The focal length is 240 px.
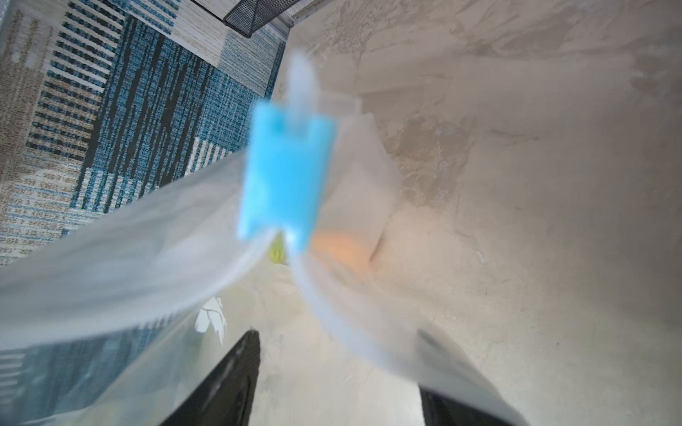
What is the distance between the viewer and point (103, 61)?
1.293 ft

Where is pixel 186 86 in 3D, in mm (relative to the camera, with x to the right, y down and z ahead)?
(-295, -226, 471)

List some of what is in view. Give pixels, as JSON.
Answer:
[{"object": "light-blue slider", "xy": [284, 180]}]

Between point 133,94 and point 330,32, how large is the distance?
361mm

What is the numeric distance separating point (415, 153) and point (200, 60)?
48.2 cm

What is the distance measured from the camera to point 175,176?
0.488 m

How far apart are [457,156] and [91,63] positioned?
1.833 feet

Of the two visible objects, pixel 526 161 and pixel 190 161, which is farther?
pixel 190 161

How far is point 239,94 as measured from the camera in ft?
1.766

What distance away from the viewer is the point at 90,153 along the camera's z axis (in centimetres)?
40.3

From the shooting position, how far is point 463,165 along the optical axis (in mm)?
203

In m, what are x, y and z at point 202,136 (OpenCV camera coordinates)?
(-0.282, -0.144, 0.505)

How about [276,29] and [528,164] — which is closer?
[528,164]

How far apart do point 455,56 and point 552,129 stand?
4.41 inches

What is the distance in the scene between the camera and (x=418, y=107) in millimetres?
247

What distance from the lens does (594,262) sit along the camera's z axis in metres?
0.140

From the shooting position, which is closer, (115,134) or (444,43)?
(444,43)

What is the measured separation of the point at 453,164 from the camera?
0.688 ft
